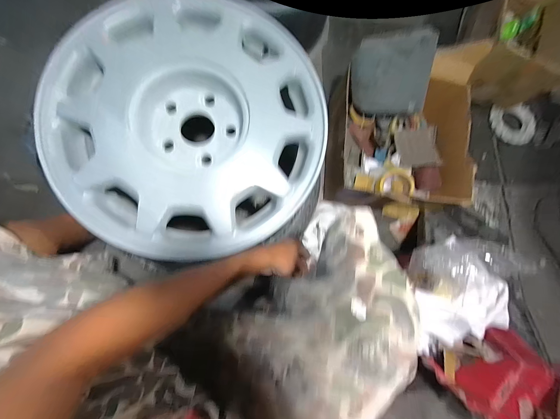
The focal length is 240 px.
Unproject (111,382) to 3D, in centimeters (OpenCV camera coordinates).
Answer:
(-20.7, 21.2, 29.9)

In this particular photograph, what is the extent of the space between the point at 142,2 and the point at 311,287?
1.632ft

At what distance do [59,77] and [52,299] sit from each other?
1.059ft

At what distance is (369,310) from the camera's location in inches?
7.67

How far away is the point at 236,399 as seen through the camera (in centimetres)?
30.3

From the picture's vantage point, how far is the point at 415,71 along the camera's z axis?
62.1 cm

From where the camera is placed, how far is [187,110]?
1.391ft

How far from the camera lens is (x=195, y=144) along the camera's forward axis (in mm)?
421

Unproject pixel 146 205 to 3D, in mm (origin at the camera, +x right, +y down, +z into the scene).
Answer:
(-195, -5, 356)

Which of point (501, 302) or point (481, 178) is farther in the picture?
point (481, 178)

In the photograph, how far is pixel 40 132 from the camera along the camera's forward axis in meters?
0.35

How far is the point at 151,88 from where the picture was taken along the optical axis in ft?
1.27

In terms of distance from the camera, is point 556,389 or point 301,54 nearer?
point 301,54

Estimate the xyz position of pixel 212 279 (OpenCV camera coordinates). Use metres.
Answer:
(-0.087, 0.090, 0.313)

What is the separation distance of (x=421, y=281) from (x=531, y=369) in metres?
0.36

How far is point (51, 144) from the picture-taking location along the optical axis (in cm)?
35.7

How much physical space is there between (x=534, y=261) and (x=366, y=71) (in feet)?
2.70

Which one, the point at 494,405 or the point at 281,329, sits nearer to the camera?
the point at 281,329

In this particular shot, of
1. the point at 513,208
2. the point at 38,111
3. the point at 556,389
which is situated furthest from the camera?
the point at 513,208

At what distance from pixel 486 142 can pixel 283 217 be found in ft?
2.86

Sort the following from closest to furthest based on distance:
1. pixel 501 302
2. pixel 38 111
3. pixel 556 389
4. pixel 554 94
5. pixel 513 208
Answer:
pixel 38 111
pixel 501 302
pixel 556 389
pixel 513 208
pixel 554 94

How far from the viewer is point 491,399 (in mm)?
602

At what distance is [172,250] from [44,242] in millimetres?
239
